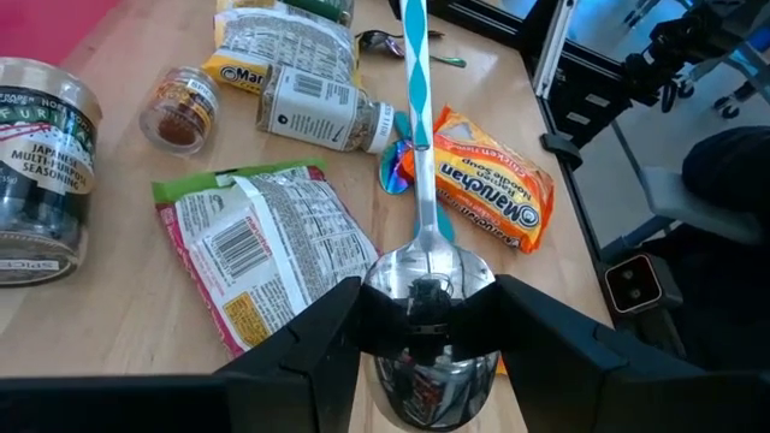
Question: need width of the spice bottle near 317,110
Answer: 5.2 cm

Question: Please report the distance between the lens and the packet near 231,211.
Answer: 22.9 cm

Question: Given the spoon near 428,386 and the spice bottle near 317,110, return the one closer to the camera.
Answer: The spoon

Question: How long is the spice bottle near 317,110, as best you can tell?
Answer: 10.4 cm

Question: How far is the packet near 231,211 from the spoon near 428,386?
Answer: 17.6 cm

